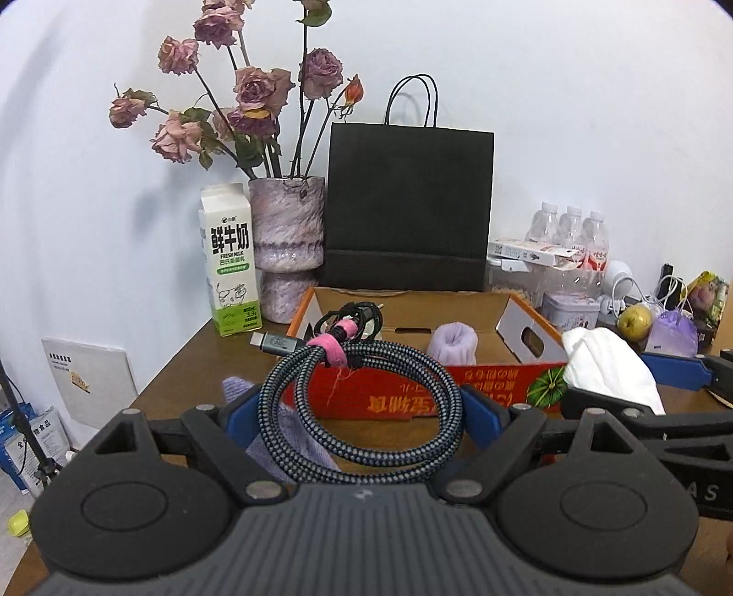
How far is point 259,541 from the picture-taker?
0.044 metres

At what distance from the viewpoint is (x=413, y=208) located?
0.500m

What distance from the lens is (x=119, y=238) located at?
2.066 feet

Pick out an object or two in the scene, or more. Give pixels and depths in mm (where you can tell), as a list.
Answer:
- tin (570, 310): 518 mm
- lilac roll (451, 342): 403 mm
- black paper bag (408, 206): 499 mm
- milk carton (231, 269): 487 mm
- coiled grey braided cable (366, 355)
- purple cloth (292, 442)

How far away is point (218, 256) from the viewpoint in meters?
0.470

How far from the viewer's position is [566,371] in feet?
0.512

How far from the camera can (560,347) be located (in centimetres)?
36.7

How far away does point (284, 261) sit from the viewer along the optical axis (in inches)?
20.16

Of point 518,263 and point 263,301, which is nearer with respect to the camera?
point 518,263

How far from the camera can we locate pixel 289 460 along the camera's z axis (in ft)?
0.343

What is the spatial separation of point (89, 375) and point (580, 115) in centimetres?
141.9

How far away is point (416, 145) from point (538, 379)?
1.204 ft

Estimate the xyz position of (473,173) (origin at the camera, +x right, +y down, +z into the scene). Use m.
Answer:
(0.161, -0.199, 0.467)

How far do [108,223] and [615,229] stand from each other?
3.790 ft

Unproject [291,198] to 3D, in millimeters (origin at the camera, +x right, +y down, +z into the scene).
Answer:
(-110, -161, 484)

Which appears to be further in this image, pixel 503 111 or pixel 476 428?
pixel 503 111

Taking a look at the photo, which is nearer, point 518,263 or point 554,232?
point 518,263

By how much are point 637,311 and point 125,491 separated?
71.1 centimetres
